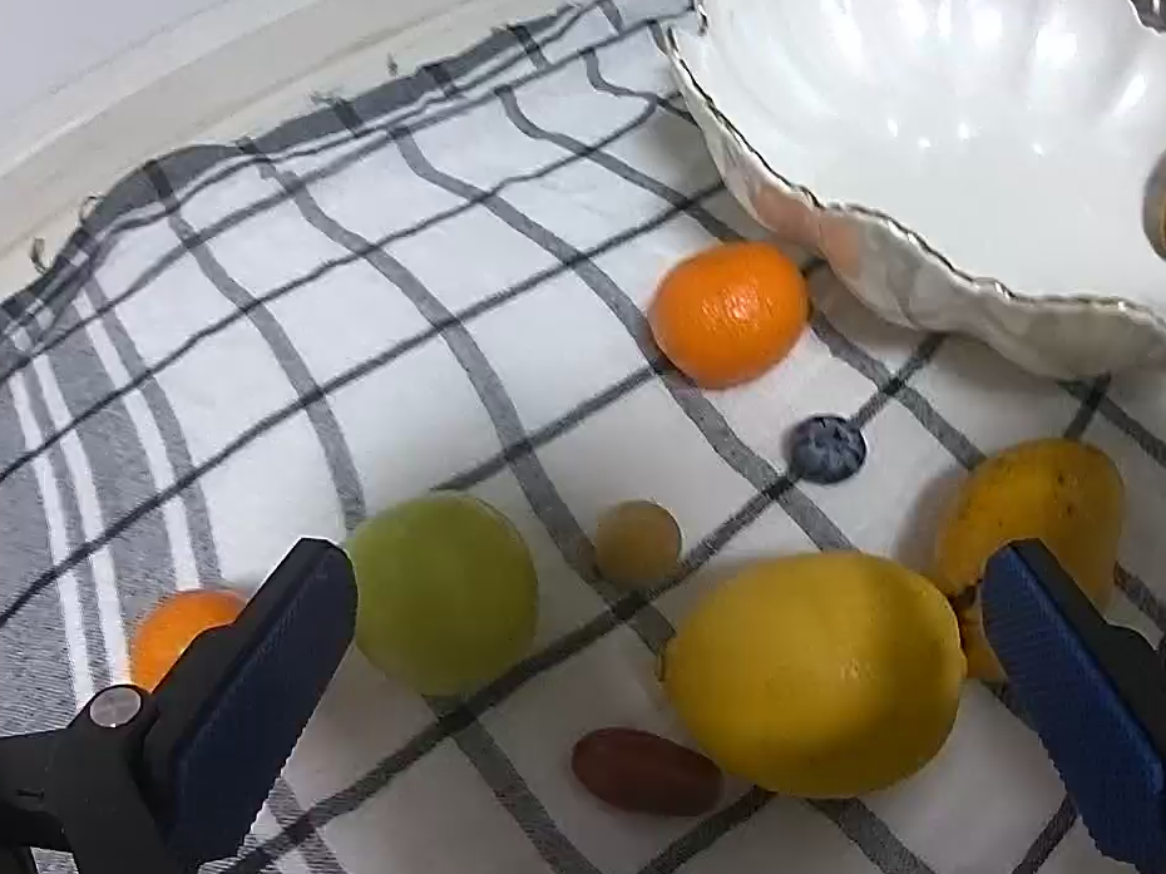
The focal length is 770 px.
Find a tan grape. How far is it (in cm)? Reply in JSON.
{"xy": [637, 542], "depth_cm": 18.9}
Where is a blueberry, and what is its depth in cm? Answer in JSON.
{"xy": [829, 448], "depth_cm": 21.3}
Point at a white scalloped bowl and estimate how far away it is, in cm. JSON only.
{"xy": [929, 128], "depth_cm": 34.6}
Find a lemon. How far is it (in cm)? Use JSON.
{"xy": [816, 673], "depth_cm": 13.3}
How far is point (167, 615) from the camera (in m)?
0.151
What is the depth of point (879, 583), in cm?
14.6
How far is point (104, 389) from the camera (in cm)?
24.7
